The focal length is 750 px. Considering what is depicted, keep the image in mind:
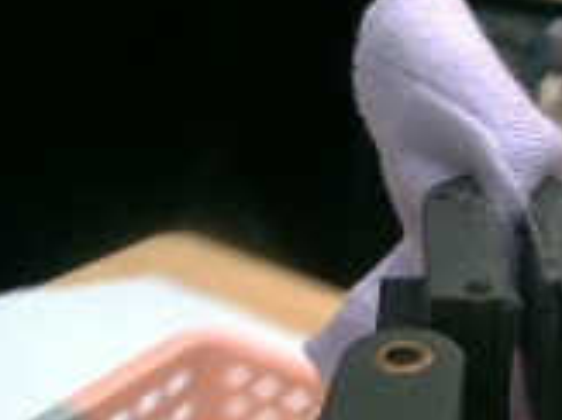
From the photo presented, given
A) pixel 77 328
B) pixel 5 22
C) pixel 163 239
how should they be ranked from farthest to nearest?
1. pixel 5 22
2. pixel 163 239
3. pixel 77 328

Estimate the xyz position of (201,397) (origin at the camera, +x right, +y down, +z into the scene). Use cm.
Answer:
(-3.1, 7.8, 32.6)

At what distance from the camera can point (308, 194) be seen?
1.548 metres

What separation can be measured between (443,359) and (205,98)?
1.493 meters

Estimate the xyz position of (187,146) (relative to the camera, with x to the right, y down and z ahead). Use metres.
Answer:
(-0.181, -0.131, 1.606)

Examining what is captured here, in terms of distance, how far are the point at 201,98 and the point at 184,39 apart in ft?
0.381

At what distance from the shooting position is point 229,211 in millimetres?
1647

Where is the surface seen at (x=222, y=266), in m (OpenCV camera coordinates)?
(-0.041, 0.042, 0.582)

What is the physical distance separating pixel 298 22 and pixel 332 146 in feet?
0.797

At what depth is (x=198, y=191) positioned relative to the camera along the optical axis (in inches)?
65.11

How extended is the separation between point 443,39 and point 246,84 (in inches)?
55.32

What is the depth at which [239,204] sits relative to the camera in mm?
1628

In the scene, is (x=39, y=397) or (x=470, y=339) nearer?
(x=470, y=339)

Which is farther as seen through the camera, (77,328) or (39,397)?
(77,328)

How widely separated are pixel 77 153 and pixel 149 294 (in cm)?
91.1

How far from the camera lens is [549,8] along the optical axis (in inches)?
46.47

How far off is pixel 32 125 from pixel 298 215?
52.4 cm

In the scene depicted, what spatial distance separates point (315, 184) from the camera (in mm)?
1529

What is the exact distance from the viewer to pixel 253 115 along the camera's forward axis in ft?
5.002

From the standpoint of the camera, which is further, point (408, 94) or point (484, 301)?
point (408, 94)

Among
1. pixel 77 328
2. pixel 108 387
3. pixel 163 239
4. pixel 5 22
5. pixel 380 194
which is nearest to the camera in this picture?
pixel 108 387

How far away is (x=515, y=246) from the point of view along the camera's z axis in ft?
0.320

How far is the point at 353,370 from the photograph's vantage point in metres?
0.070
